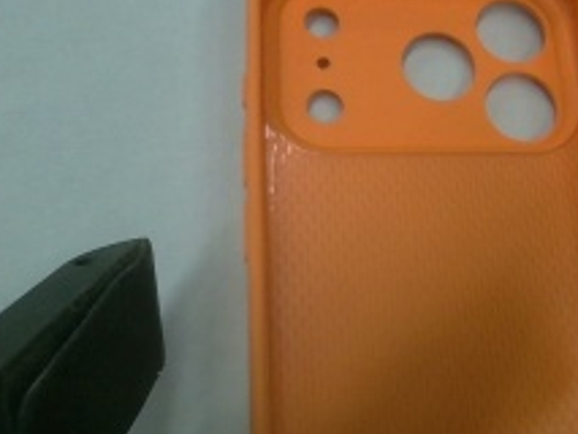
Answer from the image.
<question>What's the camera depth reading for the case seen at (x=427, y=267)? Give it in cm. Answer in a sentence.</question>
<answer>That's 11.4 cm.</answer>
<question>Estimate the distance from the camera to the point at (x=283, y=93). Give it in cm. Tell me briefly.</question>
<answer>Roughly 12.6 cm.</answer>
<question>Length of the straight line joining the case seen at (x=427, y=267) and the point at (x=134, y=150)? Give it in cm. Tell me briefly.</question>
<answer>Roughly 6.3 cm in a straight line.</answer>
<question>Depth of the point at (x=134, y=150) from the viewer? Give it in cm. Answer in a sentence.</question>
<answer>It's roughly 12.4 cm from the lens.</answer>
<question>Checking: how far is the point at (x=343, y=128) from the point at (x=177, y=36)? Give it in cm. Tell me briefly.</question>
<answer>About 4.2 cm apart.</answer>
